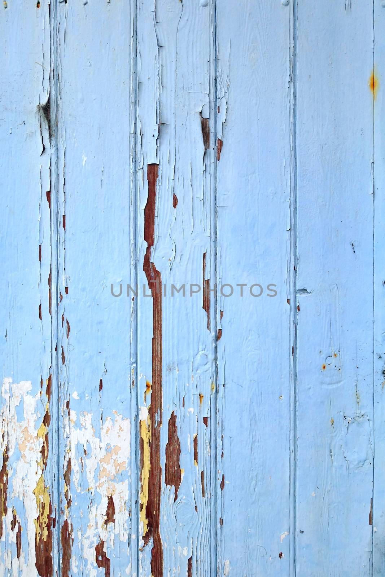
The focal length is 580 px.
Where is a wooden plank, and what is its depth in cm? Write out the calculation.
Location: (336, 287)
Edges: (336, 4), (336, 573)
Size in pixels = 573 − 4 = 569 px
Real size ≈ 72.0 cm
Depth = focal length × real size / size in pixels = 580 × 72.0 / 569 = 73.4 cm
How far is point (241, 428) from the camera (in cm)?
73.6
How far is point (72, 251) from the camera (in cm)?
73.3
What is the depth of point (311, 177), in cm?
73.5
